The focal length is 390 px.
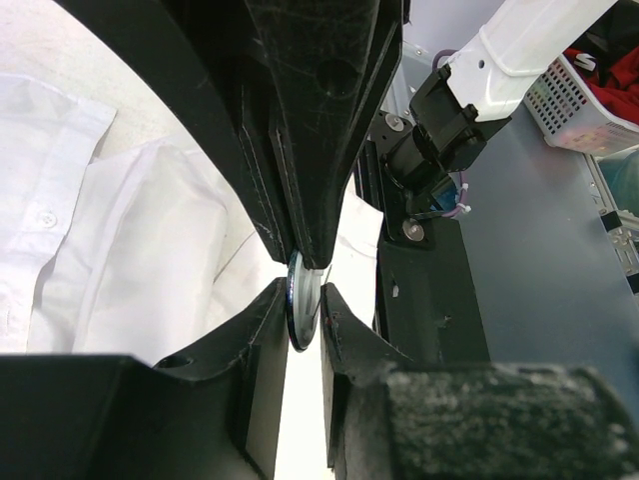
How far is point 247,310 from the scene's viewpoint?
0.357 ft

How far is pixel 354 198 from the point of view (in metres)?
0.43

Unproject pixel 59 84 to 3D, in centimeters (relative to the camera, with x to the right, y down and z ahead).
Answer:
(-22.4, -13.9, 33.7)

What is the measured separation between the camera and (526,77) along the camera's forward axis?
31.8cm

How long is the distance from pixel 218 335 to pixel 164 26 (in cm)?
6.3

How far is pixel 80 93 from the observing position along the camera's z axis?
0.34m

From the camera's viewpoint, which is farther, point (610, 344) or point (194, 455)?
point (610, 344)

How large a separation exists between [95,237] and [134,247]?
0.114ft

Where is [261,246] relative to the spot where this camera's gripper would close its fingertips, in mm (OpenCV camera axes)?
(-46, -15, 207)

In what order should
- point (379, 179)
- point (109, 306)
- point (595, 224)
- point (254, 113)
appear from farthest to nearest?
1. point (595, 224)
2. point (379, 179)
3. point (109, 306)
4. point (254, 113)

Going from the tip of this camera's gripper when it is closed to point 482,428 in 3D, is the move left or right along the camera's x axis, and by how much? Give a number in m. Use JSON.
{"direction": "right", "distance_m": 0.018}

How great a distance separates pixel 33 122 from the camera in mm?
308

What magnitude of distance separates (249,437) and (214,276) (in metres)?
0.26

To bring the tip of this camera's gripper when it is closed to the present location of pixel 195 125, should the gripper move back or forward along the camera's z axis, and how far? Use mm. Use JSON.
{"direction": "back", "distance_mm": 57}

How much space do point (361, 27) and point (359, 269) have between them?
33.4 cm

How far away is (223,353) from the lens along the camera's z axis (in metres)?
0.08

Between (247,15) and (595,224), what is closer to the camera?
(247,15)

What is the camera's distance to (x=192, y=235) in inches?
12.16

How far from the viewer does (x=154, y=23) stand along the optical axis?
69 mm

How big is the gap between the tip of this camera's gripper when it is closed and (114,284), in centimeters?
18.2

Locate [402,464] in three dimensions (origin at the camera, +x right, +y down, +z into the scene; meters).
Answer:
(0.006, 0.016, 0.029)

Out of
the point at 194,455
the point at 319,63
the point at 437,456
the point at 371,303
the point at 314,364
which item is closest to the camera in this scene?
the point at 437,456

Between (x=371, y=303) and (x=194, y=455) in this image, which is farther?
(x=371, y=303)

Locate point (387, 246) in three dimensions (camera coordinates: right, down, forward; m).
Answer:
(0.077, 0.002, 0.432)

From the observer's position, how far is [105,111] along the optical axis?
0.34 metres

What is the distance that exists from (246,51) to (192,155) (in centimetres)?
28.5
